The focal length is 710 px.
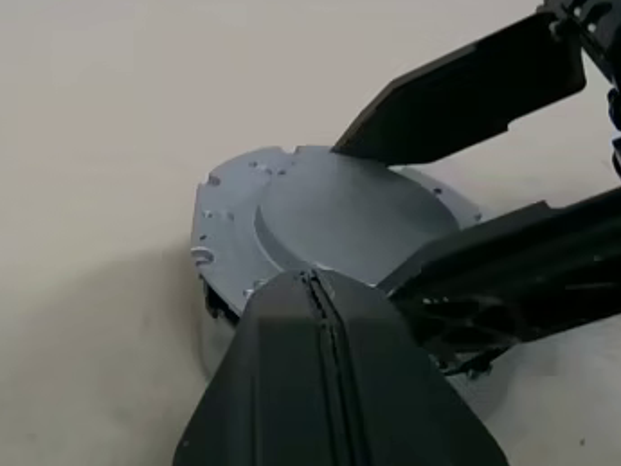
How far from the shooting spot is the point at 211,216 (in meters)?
0.19

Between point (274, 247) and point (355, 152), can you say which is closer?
point (274, 247)

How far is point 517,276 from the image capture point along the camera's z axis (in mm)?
135

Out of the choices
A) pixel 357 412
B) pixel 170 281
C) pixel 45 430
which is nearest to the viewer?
pixel 357 412

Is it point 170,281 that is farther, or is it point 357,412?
point 170,281

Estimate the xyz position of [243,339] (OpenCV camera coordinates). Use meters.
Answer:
(-0.007, 0.011, 0.076)

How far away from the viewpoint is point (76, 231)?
241 mm

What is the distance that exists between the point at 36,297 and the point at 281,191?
8.4cm

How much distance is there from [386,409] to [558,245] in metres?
0.08

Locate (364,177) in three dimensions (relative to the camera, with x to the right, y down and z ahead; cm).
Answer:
(1.5, -1.6, 20.4)

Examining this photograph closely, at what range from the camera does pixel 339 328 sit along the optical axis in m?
0.07

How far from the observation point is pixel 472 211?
20.5 cm

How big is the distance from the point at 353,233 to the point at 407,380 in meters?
0.11

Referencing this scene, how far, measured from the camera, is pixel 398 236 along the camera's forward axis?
184 mm

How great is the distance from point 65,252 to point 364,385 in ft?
0.60

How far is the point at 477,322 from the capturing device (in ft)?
0.47

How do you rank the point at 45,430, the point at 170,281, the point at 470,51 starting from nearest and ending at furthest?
the point at 45,430 < the point at 470,51 < the point at 170,281

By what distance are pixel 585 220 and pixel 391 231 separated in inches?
2.33

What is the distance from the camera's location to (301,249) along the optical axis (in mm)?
173

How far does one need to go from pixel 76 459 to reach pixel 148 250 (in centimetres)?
8.7

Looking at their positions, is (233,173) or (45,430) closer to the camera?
(45,430)

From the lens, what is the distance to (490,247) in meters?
0.14

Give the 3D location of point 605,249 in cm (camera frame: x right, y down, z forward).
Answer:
(5.3, 0.3, 13.3)
